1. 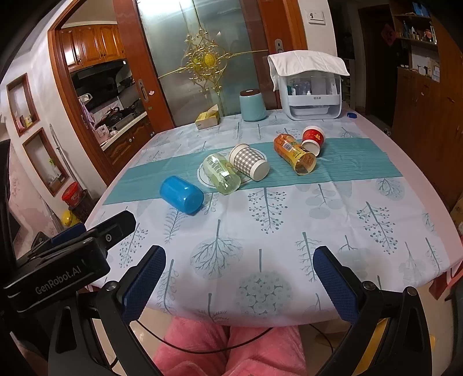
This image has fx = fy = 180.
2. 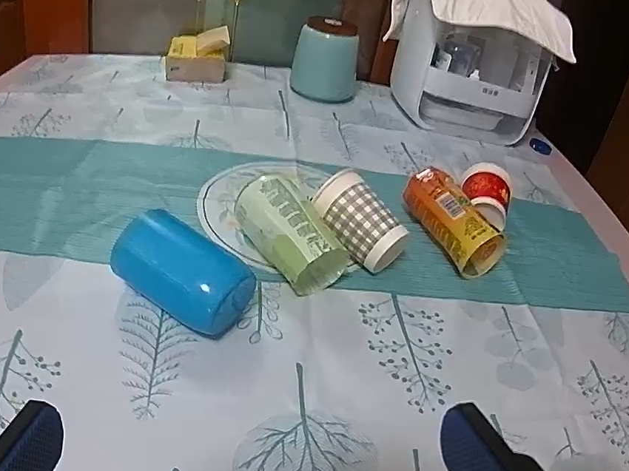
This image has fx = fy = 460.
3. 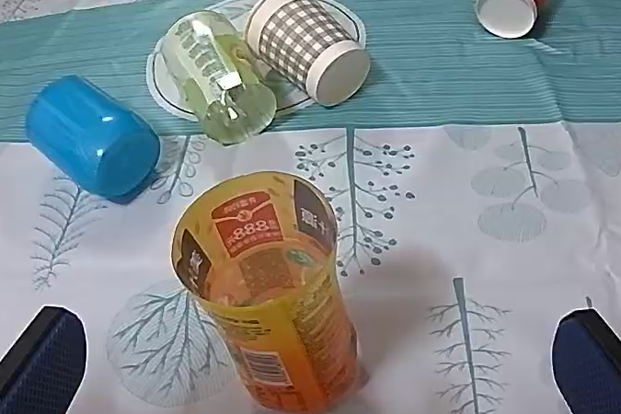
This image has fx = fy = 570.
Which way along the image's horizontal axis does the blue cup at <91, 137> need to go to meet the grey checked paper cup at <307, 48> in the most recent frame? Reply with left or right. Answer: right
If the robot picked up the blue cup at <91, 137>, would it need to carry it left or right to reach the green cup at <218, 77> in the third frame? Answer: right
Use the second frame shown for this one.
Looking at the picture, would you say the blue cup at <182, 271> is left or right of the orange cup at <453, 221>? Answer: left
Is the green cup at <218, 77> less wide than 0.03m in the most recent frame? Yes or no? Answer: no
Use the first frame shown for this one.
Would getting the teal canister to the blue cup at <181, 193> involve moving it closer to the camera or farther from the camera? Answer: closer
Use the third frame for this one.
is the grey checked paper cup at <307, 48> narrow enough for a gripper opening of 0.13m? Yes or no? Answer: yes
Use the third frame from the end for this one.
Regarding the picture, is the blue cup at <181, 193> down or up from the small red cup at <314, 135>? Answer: down
